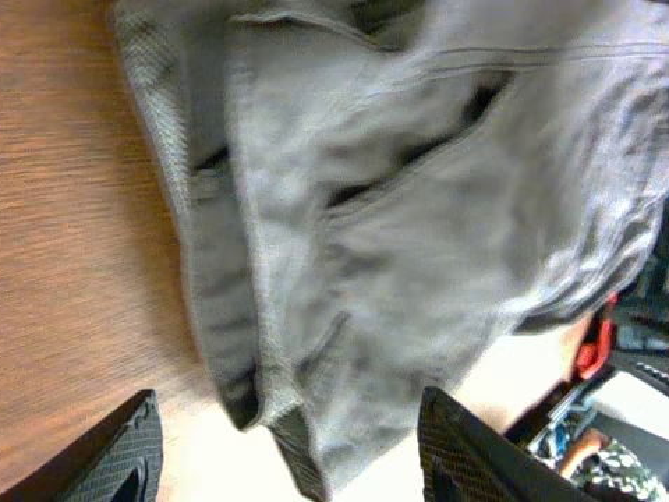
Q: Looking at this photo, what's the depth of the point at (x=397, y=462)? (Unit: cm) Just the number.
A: 38.0
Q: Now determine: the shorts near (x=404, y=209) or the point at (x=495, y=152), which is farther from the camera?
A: point at (x=495, y=152)
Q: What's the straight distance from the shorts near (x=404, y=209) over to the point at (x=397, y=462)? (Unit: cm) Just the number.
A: 24.2
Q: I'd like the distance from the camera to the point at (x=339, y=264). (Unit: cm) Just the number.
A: 22.1
